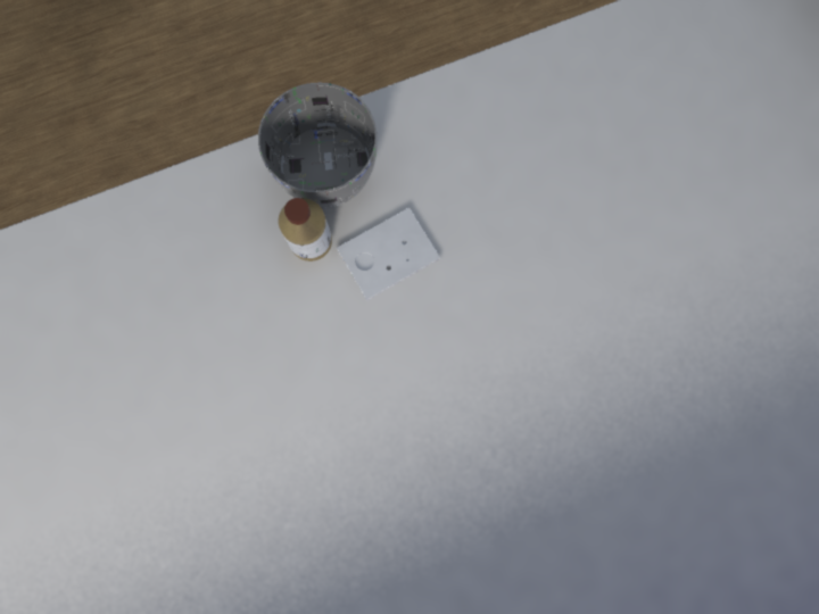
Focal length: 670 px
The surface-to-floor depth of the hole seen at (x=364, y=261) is 0.4 centimetres.
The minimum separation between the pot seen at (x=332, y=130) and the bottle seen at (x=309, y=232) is 0.6 centimetres.
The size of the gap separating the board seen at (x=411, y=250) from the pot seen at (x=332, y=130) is 4.9 centimetres.
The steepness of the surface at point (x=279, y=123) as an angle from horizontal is 82 degrees.
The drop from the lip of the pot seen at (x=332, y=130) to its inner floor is 8.9 centimetres.
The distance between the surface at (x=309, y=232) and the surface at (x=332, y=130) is 20.6 centimetres.
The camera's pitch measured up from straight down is 12 degrees.
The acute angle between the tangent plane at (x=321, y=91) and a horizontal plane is 88 degrees.
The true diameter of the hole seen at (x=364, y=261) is 2.6 centimetres.
